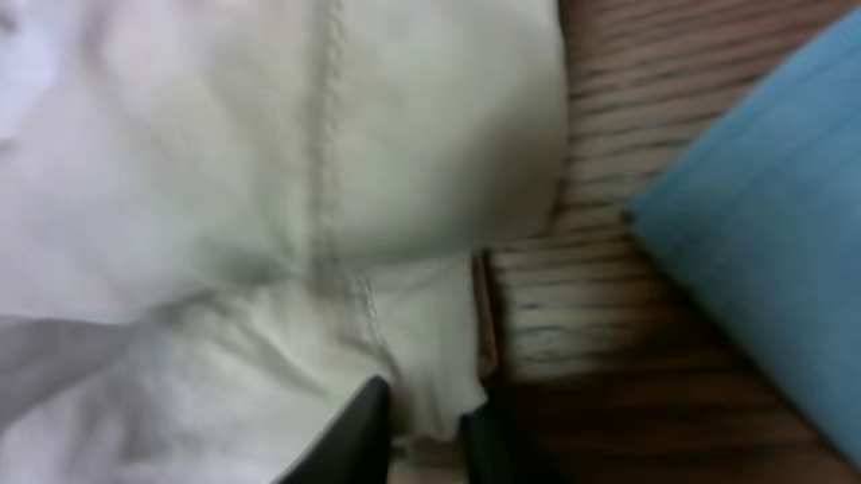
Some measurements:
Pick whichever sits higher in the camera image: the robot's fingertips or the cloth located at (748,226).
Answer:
The cloth located at (748,226) is higher in the camera image.
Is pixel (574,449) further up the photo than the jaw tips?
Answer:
No.
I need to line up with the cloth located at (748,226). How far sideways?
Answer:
Approximately 0.057 meters right.
